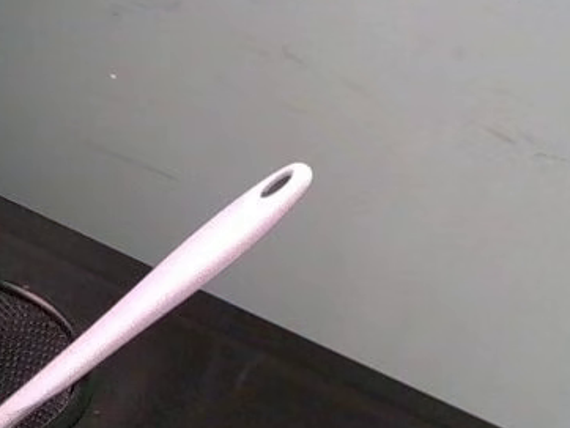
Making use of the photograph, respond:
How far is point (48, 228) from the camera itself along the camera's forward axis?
428 millimetres

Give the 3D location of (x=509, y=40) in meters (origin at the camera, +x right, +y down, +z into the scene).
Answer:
(0.216, -0.169, 0.643)

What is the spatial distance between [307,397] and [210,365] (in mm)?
62

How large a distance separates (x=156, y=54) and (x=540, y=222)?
461mm

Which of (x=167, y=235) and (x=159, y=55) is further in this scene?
(x=167, y=235)

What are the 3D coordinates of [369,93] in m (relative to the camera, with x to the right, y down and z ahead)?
(0.088, -0.128, 0.684)

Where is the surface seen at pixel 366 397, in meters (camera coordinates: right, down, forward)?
(0.051, 0.116, 0.396)

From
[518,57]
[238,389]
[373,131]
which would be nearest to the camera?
[238,389]

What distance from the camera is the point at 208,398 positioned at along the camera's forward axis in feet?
1.121

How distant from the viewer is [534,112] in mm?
660

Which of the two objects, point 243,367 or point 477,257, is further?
point 477,257

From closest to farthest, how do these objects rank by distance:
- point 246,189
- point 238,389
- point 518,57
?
point 238,389 < point 518,57 < point 246,189

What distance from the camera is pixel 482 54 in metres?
0.652

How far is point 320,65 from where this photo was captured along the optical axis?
684 millimetres

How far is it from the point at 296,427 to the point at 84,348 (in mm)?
207

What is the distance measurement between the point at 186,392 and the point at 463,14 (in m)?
0.480

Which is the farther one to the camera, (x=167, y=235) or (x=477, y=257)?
(x=167, y=235)

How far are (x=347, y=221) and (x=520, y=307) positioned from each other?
21.4cm

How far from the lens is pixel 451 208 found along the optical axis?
27.81 inches

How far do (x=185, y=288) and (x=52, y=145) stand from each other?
674 millimetres

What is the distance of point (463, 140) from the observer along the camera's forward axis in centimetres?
68.1

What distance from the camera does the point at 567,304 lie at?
715mm

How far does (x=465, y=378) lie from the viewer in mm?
770
